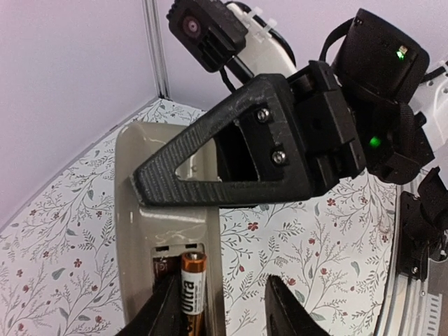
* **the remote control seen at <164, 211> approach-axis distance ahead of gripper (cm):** 1.5
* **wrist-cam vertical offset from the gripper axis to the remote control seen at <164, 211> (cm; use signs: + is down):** -3.0
